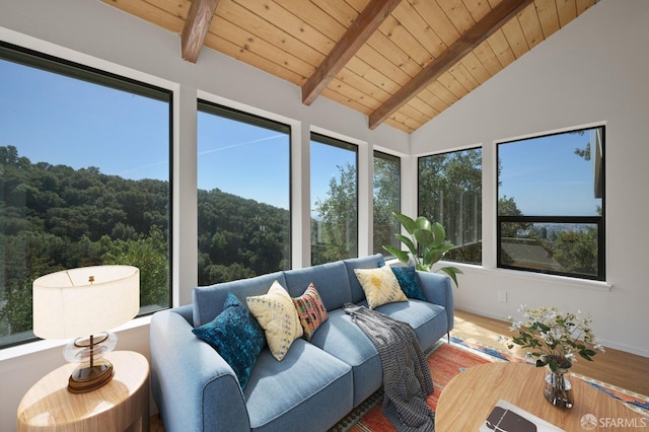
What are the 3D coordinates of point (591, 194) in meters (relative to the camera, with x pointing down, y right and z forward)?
(-0.23, 2.83, 2.94)

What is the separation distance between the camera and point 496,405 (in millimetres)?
1323

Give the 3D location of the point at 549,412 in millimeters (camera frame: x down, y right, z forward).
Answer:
(895, 1024, 1263)

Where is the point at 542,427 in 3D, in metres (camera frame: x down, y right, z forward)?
(0.89, 0.92, 1.17)

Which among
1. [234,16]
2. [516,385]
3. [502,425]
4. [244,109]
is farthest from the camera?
[244,109]

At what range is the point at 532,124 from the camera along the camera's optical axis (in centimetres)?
321

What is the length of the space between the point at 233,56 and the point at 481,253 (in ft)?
12.0

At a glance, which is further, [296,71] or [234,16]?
[296,71]

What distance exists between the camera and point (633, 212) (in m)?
2.63

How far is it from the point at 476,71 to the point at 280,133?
2494 millimetres

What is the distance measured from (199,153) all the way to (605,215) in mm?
3953

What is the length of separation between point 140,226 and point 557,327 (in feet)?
8.47

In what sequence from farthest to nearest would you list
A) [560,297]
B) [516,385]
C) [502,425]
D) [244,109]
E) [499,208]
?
[499,208]
[560,297]
[244,109]
[516,385]
[502,425]

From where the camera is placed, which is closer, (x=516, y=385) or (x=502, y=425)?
(x=502, y=425)

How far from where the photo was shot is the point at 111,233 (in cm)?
188

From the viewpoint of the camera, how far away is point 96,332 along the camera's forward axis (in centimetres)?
120

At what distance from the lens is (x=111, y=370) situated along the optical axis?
1.34m

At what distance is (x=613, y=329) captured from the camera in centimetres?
271

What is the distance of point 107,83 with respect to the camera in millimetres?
1896

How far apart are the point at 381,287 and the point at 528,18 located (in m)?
3.04

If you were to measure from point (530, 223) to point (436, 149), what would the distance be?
1.54 meters

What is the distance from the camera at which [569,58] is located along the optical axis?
296 centimetres
